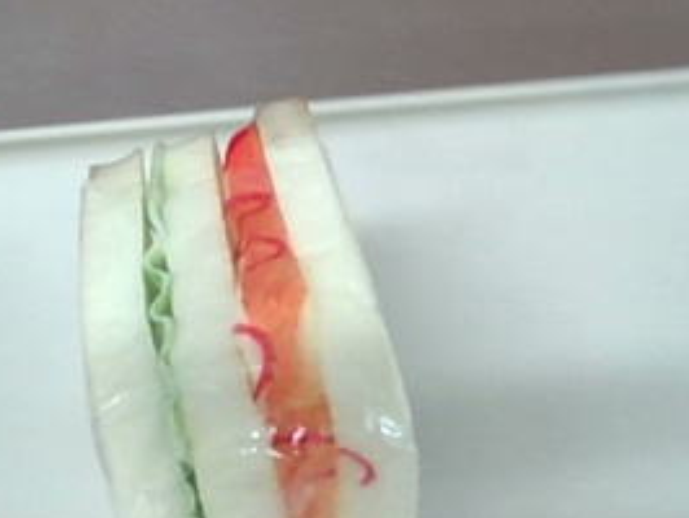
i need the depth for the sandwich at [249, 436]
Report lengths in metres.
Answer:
around 0.138 m
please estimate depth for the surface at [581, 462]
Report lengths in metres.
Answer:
around 0.327 m
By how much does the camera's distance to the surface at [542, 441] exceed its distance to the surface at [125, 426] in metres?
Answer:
around 0.182 m
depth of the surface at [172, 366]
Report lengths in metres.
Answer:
around 0.147 m
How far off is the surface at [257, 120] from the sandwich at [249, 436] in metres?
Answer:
around 0.066 m
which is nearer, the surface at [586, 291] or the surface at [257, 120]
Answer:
the surface at [257, 120]
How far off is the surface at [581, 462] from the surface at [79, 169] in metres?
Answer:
around 0.187 m
